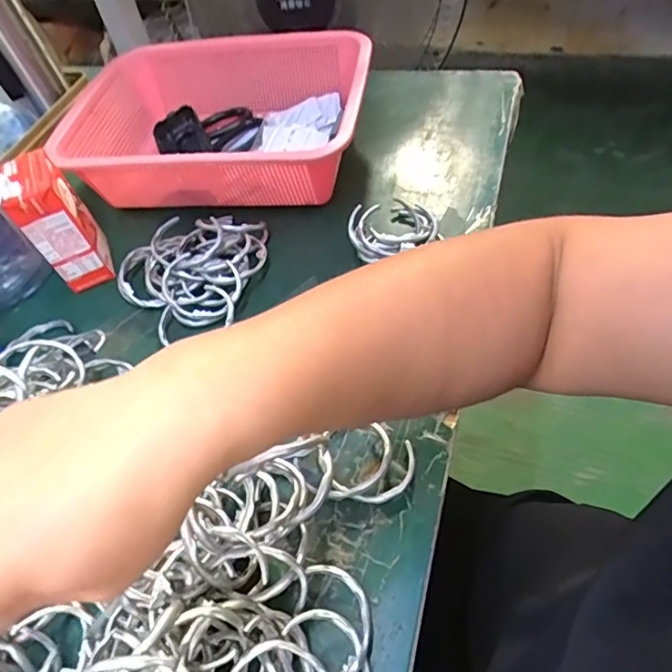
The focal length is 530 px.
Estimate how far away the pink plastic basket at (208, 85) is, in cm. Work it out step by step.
Opposite edges: (47, 139), (354, 135)
True size: about 32.1 cm
Size in pixels = sqrt((354 - 47)^2 + (139 - 135)^2) = 307 px
Distance = focal length * true size / size in pixels = 530 * 32.1 / 307 = 55.4 cm
